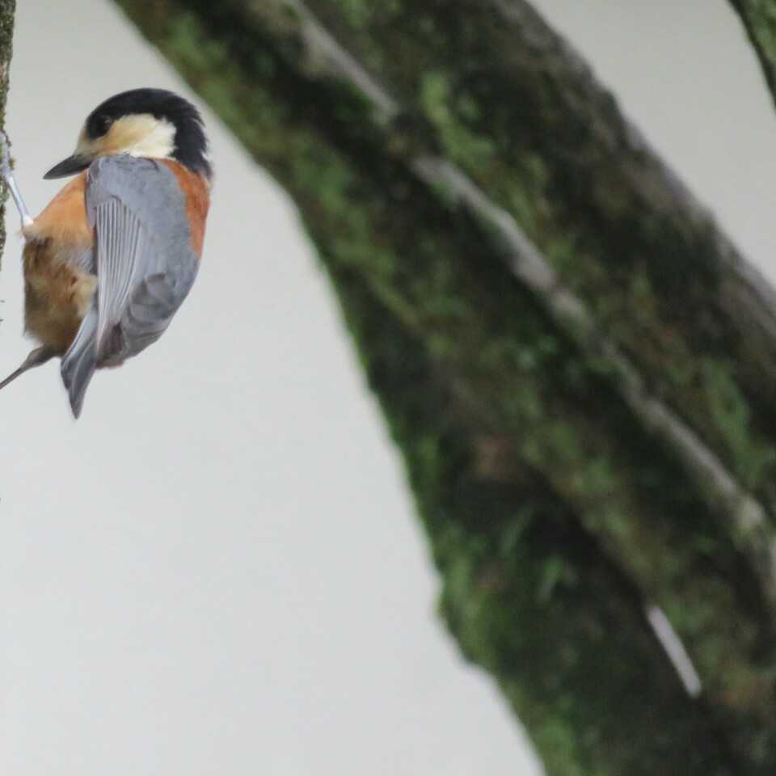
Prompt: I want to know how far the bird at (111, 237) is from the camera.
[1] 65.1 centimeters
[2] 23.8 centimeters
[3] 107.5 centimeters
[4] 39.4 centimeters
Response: 1

